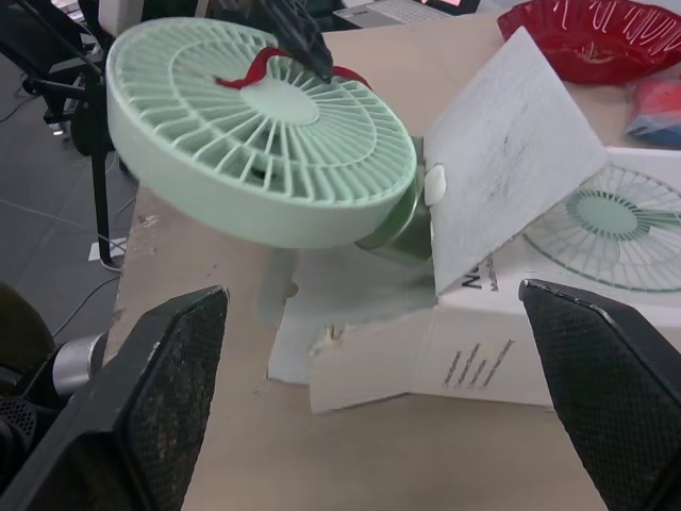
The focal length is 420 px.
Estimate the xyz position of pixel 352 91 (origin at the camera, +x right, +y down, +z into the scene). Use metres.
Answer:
(0.005, -0.092, 0.227)

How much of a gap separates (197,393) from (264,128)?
0.413ft

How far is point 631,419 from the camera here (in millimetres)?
63

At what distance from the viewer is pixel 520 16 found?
607mm

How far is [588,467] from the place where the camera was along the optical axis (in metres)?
0.07

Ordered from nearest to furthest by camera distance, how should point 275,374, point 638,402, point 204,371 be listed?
point 638,402 → point 204,371 → point 275,374

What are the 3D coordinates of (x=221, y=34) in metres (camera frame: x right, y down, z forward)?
(-0.060, -0.111, 0.204)

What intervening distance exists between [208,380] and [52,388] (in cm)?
41.0

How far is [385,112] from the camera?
0.23 metres

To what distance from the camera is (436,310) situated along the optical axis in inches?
7.42

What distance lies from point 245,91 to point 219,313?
0.13 metres

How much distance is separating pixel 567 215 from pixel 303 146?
5.84 inches

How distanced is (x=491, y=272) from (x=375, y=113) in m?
0.10

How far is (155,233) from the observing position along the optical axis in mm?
387

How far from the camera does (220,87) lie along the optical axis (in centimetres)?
18.1

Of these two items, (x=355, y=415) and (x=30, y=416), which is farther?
(x=30, y=416)

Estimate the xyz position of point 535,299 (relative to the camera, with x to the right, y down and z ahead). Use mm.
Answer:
(44, 9, 95)

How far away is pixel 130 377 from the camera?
6.0cm

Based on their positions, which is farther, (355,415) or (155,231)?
(155,231)

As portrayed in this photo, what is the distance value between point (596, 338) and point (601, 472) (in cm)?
2.2

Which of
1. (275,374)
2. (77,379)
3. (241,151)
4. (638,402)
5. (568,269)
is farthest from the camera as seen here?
(77,379)

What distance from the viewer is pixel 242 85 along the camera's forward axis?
0.619 feet

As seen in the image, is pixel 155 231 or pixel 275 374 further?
pixel 155 231
